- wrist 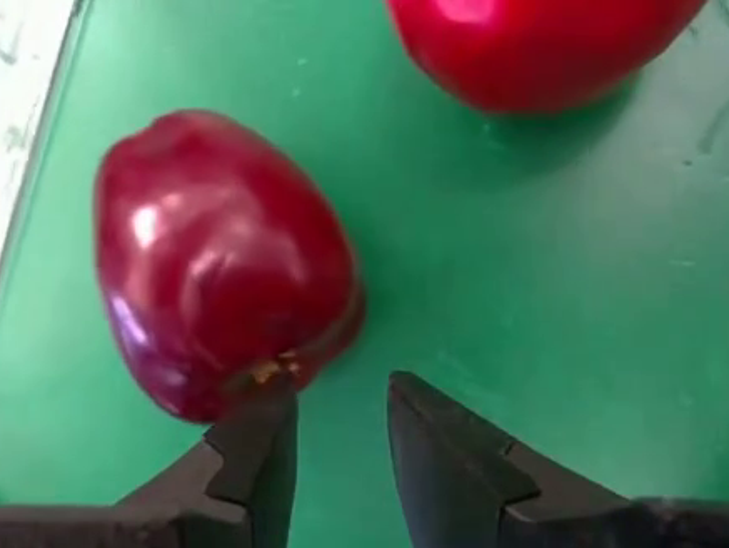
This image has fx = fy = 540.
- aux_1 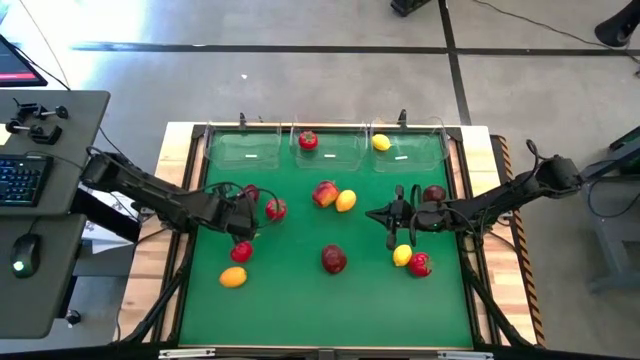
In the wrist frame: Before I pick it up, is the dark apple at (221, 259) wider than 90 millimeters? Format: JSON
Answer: {"estimate": false}
